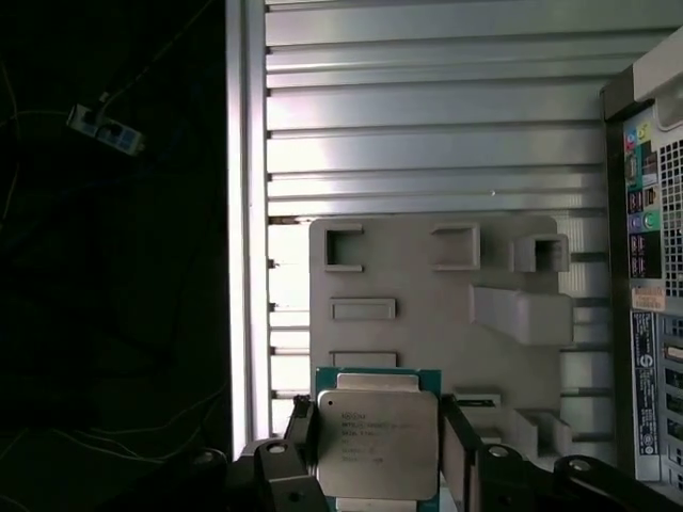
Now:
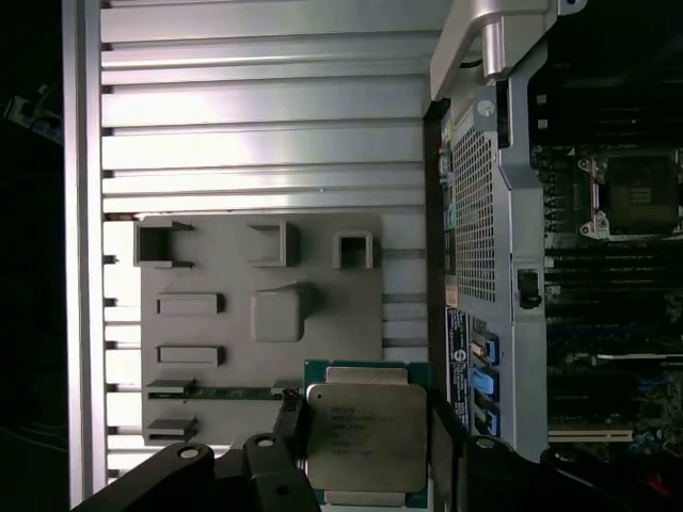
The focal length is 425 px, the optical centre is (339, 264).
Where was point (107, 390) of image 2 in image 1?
[271, 397]
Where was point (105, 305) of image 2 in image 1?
[269, 310]
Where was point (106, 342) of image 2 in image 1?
[270, 348]
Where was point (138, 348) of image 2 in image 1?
[304, 354]
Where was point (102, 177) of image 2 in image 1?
[267, 180]
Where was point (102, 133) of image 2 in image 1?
[266, 136]
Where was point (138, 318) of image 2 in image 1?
[305, 323]
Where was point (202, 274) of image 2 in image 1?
[375, 278]
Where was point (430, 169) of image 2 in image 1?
[611, 171]
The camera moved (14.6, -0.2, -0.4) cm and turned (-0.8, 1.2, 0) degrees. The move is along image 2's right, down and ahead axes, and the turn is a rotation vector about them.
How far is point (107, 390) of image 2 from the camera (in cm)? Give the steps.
Same point in image 1: (271, 397)
Lens distortion: small
With the camera's turn undone = (271, 397) rotated by (0.8, -1.2, 0) degrees = (262, 391)
Parallax in x = 262 - 107 = 155 px
Pixels from centre = 262 - 339 = -77 px
Depth = (focal length · move right - pixels from centre · move ahead) / parallax = (425 · 14.6 - (-77) · (-0.4)) / 155 = (6205 - 30.8) / 155 = 6174.2 / 155 = 39.8 cm
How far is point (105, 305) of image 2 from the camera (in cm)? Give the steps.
Same point in image 1: (269, 310)
Lens distortion: small
With the camera's turn undone = (269, 310) rotated by (0.8, -1.2, 0) degrees = (260, 304)
Parallax in x = 260 - 105 = 155 px
Pixels from centre = 260 - 339 = -79 px
Depth = (focal length · move right - pixels from centre · move ahead) / parallax = (425 · 14.6 - (-79) · (-0.4)) / 155 = (6205 - 31.6) / 155 = 6173.4 / 155 = 39.8 cm
